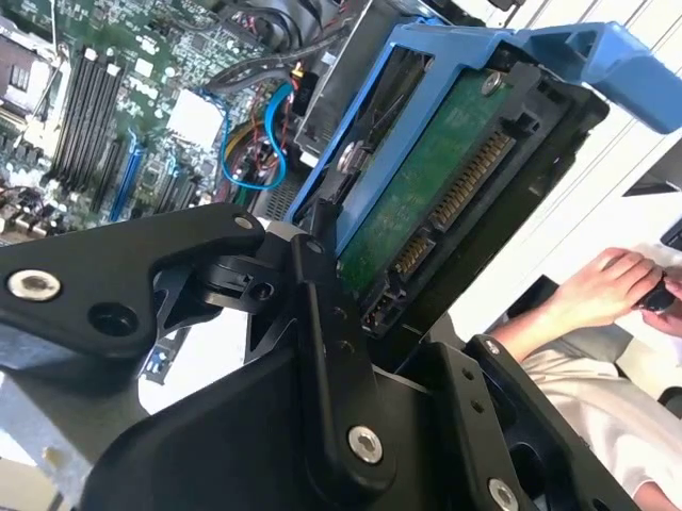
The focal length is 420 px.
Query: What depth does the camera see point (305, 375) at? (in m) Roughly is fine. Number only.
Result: 0.08
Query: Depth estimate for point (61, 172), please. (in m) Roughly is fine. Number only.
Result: 0.44
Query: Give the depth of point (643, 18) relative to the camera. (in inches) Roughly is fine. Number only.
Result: 15
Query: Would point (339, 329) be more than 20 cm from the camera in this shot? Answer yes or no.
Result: no
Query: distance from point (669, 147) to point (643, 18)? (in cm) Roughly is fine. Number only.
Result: 15
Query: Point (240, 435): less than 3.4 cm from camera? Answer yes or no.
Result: no
